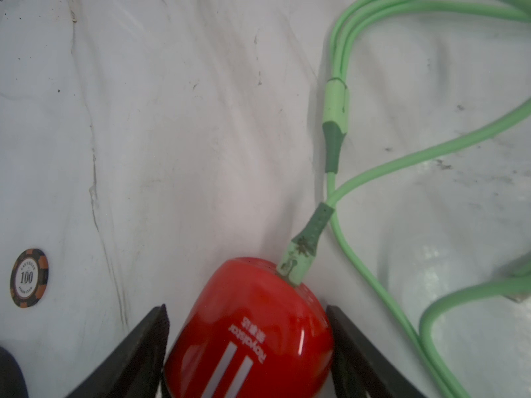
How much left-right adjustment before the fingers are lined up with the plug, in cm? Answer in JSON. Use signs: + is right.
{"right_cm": 2.0}
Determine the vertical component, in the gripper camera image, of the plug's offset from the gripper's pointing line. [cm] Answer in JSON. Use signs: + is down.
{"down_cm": -3.3}
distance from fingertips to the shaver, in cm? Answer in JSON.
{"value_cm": 2.3}
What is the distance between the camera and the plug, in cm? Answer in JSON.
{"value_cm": 8.3}
